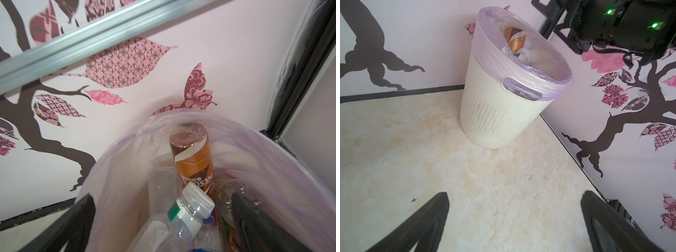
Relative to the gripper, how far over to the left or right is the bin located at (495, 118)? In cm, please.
4.2 cm left

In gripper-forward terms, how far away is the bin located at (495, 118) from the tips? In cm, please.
around 25.3 cm

